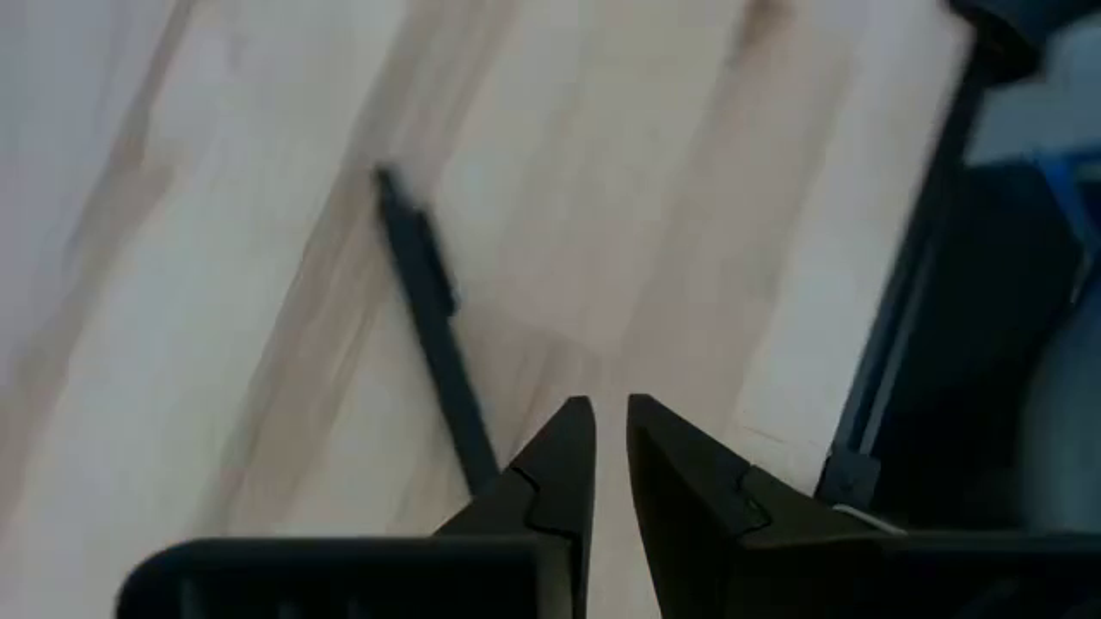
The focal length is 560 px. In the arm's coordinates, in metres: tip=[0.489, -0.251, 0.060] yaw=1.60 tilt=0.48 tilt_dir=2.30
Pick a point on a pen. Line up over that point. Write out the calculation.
Pen: at (432, 327)
Going straight down, the gripper lands at: (528, 378)
Error right in the picture ≈ -0.026 m
Error up in the picture ≈ 0.016 m
Picture right, in the arm's axes = (cos(yaw), sin(yaw)) = (cos(1.60), sin(1.60)) = (-0.029, 1.000)
Picture up, in the arm's axes = (-sin(yaw), cos(yaw)) = (-1.000, -0.029)
Move = error right * picture right + error up * picture up = -0.026 * (-0.029, 1.000) + 0.016 * (-1.000, -0.029) = (-0.015, -0.026) m
New position = tip + move = (0.489, -0.251) + (-0.015, -0.026) = (0.474, -0.277) m
Length of the move = sqrt((-0.015)^2 + (-0.026)^2) = 0.030 m
Already lined up (within 0.02 m)? 0.030 >= 0.02, so no
